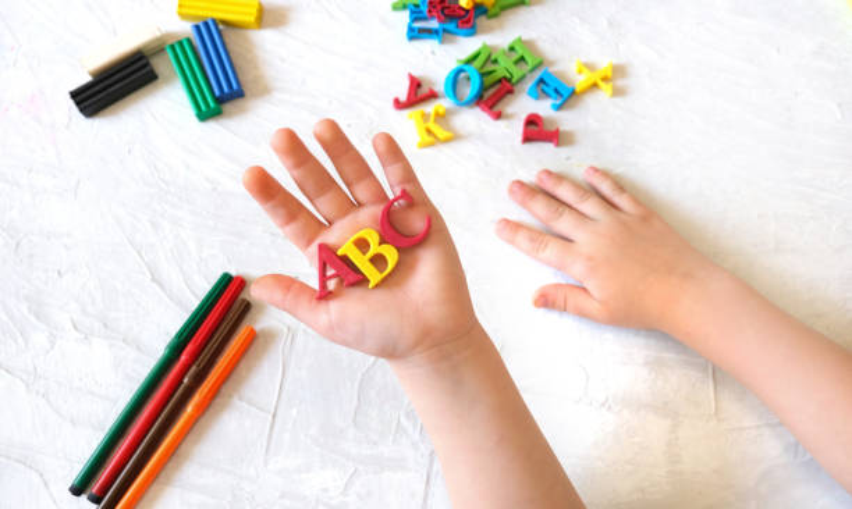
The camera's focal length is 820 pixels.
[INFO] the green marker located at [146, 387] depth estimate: 17 inches
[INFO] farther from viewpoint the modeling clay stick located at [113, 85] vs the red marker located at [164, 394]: the modeling clay stick
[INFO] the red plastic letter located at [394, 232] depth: 15 inches
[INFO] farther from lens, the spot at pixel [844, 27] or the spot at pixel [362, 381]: the spot at pixel [844, 27]
